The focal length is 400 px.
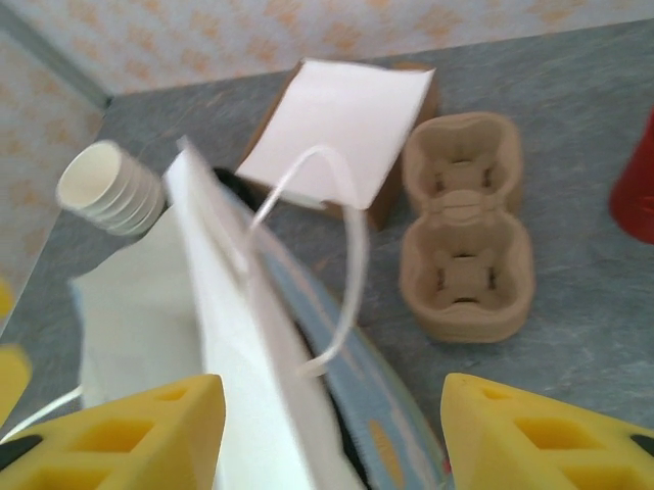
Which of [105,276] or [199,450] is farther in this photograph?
[105,276]

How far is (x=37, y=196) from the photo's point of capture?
0.77m

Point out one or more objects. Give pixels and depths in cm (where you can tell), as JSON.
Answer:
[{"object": "handle", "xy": [353, 235]}, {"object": "carrier", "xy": [465, 240], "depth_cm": 36.5}]

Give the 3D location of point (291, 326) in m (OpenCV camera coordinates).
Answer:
(-0.019, 0.040, 0.188)

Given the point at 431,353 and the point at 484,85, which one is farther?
the point at 484,85

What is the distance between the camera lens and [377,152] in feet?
1.53

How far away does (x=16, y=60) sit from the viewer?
723 mm

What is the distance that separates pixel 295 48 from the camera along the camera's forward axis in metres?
0.64

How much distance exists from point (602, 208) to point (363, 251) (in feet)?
0.84

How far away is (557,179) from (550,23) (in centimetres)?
22.8

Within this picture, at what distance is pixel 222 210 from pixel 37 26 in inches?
31.24

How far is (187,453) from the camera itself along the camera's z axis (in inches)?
2.84

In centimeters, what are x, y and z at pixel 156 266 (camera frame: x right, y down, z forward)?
(-11.4, 1.7, 26.0)

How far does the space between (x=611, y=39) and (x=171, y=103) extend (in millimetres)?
697

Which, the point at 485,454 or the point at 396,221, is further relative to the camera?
the point at 396,221

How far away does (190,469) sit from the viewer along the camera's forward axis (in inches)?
2.91

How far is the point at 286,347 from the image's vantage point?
0.570 ft

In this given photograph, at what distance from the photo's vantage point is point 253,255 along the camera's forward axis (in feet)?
0.66
